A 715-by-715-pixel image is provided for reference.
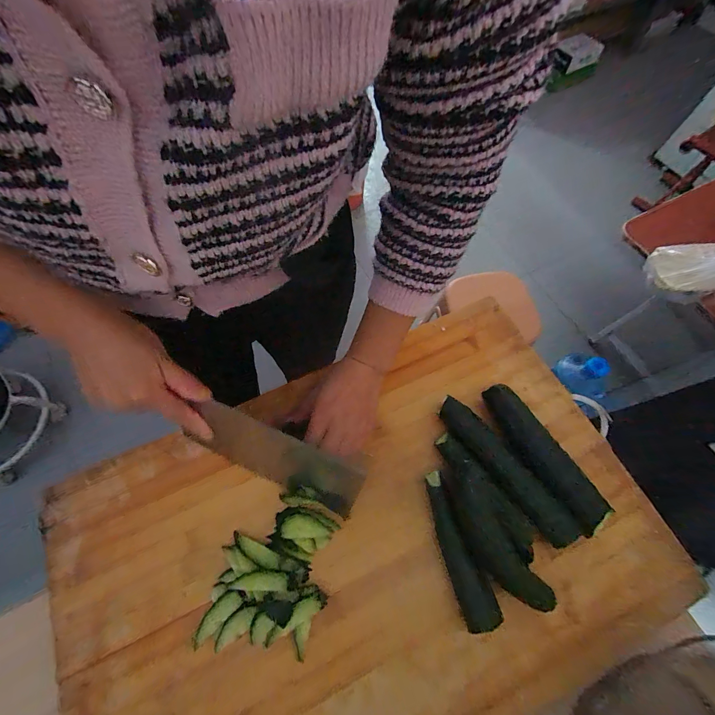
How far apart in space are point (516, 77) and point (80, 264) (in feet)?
0.946

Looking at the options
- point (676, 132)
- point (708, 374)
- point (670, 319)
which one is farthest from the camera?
point (676, 132)

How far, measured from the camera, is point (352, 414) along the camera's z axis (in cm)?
34.2

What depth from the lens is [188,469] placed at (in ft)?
1.191

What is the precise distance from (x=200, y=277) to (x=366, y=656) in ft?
1.146

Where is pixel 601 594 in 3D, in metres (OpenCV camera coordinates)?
(0.233, 0.226, 0.325)

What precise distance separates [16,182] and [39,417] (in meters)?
1.220

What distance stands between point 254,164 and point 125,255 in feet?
0.333

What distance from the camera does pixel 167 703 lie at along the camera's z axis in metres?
0.288

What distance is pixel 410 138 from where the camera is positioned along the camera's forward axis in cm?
23.6

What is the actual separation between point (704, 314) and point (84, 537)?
4.031ft

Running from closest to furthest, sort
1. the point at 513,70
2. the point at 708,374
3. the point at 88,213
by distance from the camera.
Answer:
the point at 88,213 → the point at 513,70 → the point at 708,374

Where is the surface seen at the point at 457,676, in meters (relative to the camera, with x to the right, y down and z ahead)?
(0.089, 0.283, 0.301)

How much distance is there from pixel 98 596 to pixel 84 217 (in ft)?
1.128

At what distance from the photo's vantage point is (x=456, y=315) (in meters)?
0.431

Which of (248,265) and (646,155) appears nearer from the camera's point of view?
(248,265)

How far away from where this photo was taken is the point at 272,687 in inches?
11.49

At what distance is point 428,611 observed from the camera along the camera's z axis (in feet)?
1.048

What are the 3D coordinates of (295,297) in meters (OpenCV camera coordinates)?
(-0.084, -0.080, 0.458)

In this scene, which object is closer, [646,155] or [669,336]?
[669,336]

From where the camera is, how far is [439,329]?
42.8 cm

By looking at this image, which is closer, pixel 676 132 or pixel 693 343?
pixel 693 343

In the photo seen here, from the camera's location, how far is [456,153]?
0.237 metres
